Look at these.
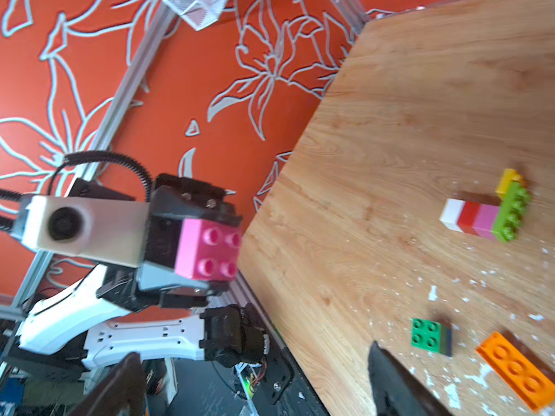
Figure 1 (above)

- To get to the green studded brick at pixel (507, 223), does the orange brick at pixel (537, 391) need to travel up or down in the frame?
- Up.
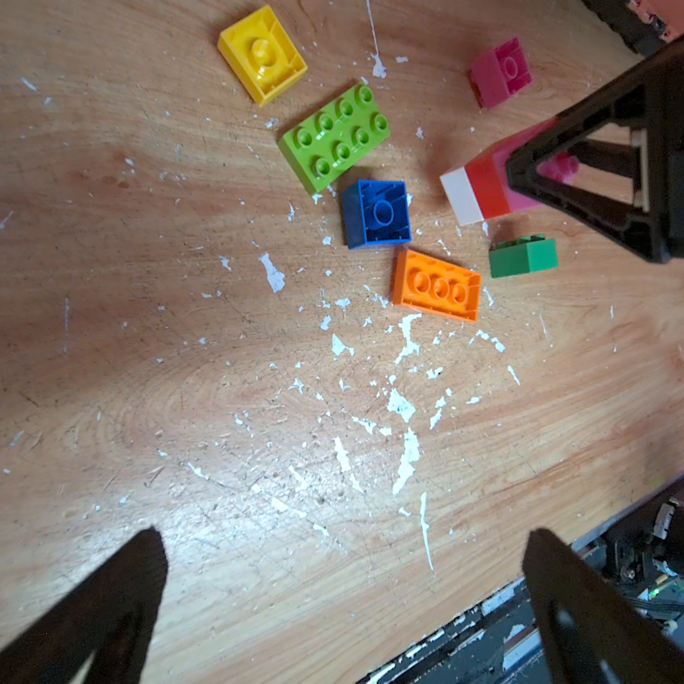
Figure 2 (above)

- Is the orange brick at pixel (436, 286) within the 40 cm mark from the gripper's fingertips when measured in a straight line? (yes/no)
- Yes.
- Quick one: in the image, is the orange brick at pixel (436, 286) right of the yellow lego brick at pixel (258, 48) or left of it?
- Right.
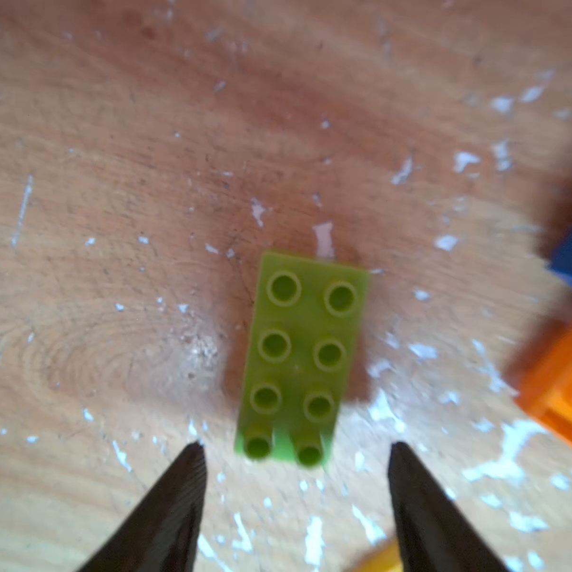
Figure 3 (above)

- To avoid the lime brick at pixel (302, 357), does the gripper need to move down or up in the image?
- Down.
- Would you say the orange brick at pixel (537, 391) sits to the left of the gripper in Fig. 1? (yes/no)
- No.
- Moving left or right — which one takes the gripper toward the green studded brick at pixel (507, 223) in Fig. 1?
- Right.
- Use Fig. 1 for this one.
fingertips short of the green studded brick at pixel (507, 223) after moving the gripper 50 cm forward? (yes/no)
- No.
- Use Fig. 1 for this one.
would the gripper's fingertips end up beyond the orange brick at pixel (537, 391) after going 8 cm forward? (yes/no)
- No.
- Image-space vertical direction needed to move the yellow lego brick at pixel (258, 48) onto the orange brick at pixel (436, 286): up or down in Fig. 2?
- Down.
